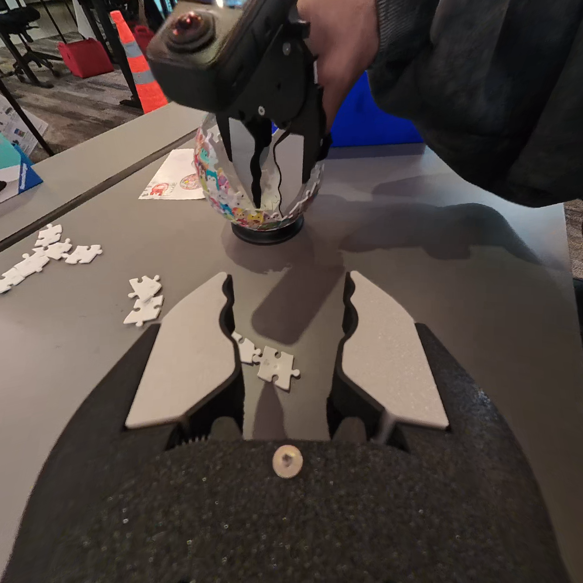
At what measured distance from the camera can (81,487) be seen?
49mm

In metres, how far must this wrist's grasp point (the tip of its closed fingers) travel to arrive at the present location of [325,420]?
0.112

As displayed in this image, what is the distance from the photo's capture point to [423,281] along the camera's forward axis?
24.9 centimetres

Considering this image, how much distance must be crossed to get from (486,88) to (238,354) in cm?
28.1

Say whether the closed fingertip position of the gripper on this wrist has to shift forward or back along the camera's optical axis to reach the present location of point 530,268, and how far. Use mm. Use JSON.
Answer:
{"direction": "forward", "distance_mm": 112}

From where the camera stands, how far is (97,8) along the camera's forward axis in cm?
181.7

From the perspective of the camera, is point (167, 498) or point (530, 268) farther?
point (530, 268)

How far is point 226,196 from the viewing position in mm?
219

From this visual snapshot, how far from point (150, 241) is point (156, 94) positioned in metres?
1.788

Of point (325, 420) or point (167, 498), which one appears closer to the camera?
point (167, 498)

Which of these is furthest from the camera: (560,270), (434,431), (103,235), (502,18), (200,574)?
(103,235)

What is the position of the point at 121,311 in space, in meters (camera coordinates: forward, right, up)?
(0.238, -0.165, -0.020)

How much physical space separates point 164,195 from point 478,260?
0.408m

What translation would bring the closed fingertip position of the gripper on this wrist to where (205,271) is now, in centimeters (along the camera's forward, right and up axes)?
(12.2, -9.2, 1.2)

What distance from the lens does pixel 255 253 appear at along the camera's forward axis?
279 millimetres

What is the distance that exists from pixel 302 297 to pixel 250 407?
10.8 cm

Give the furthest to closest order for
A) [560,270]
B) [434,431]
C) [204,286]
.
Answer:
1. [560,270]
2. [204,286]
3. [434,431]

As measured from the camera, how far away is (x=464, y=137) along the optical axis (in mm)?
233

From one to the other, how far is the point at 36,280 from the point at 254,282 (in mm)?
236

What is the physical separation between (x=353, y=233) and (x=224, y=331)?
244mm

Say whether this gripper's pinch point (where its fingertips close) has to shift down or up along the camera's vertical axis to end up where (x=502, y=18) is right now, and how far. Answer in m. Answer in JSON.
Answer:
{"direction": "up", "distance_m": 0.174}

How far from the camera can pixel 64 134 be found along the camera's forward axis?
2059mm

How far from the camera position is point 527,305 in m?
0.229

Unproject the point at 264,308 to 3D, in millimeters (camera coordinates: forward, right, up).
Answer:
(236, -26, -17)

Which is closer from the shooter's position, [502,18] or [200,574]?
[200,574]

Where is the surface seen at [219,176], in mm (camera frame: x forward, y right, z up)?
(209, -61, 98)

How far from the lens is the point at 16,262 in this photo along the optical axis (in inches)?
11.02
